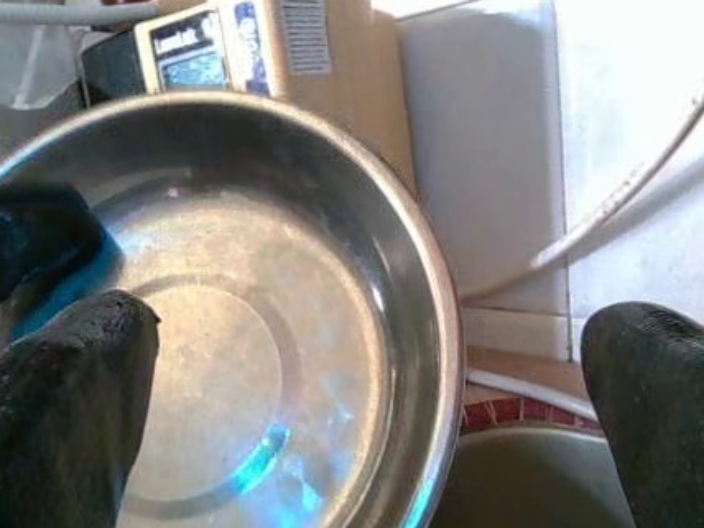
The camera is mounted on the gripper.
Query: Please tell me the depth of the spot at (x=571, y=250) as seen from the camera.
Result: 48.5 centimeters
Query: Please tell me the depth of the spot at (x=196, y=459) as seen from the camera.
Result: 18.2 centimeters
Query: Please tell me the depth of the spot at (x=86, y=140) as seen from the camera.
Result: 19.8 centimeters
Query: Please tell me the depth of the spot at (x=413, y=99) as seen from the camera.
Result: 54.6 centimeters
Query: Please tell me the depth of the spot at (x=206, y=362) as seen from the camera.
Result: 19.3 centimeters
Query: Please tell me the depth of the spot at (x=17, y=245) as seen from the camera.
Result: 19.1 centimeters
